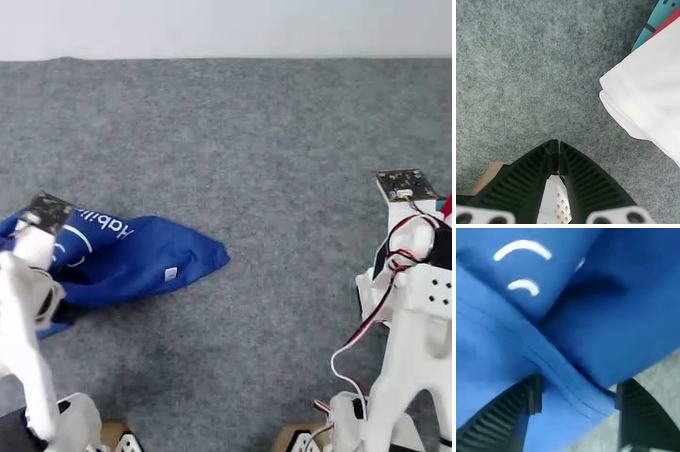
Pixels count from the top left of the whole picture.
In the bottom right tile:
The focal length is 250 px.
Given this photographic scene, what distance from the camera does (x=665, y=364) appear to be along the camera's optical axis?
14.6cm

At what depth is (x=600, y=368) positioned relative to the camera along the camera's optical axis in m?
0.12

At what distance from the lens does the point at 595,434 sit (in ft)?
0.53

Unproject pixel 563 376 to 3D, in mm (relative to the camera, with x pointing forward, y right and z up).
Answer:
(119, -2, -17)

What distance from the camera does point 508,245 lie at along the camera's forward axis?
0.337ft

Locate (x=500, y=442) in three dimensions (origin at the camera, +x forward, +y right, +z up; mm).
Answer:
(85, -23, -35)

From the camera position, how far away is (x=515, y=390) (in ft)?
0.38

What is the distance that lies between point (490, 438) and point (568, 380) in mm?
45

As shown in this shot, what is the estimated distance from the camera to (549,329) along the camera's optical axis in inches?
4.84

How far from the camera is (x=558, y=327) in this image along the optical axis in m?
0.12

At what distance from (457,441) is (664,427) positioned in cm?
7.2

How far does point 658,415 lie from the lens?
0.324 feet

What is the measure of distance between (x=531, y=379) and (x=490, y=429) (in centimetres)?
3.6

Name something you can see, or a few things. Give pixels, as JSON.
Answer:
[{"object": "blue shirt", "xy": [462, 343]}]
